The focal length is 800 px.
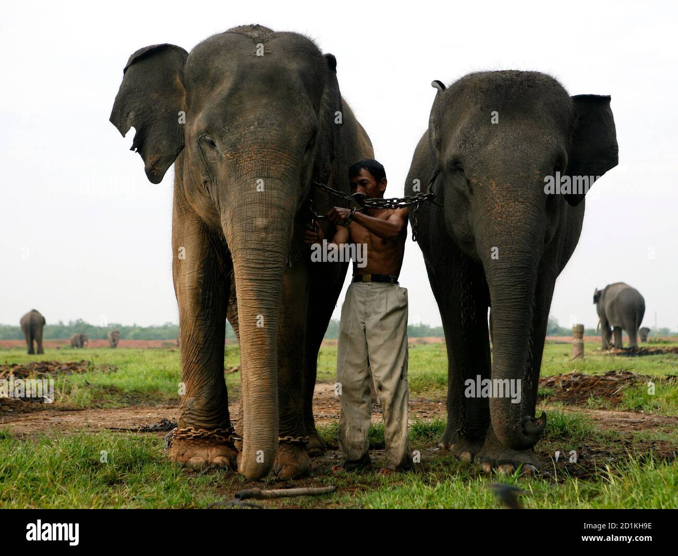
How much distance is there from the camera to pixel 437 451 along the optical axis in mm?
6809

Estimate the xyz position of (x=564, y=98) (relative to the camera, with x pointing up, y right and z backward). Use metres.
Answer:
(1.34, 1.68, -5.93)

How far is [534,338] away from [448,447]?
1.39 meters

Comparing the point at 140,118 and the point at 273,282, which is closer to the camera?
the point at 273,282

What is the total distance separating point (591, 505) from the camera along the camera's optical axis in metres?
4.07

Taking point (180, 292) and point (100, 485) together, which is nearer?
point (100, 485)

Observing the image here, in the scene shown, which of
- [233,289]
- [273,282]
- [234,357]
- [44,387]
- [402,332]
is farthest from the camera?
[234,357]

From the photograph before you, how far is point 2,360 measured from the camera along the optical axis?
2541 centimetres

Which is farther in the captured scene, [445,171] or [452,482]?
[445,171]

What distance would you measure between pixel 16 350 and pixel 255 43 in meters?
41.5

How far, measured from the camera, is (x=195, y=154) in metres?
5.29

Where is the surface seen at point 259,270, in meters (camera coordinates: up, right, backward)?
(0.05, -0.48, -4.77)

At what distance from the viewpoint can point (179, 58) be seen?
5.81m

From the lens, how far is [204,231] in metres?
6.00

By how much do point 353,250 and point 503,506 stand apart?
2314 mm

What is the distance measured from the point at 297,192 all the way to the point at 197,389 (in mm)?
1868

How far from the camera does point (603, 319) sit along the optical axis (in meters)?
30.1

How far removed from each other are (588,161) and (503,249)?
1579 mm

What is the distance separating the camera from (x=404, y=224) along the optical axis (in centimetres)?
580

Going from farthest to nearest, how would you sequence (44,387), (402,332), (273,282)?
(44,387) → (402,332) → (273,282)

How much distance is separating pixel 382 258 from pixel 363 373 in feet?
2.77

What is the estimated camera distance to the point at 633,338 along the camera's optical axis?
2734cm

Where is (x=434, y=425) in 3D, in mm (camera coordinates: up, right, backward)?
(-1420, 919, -7641)
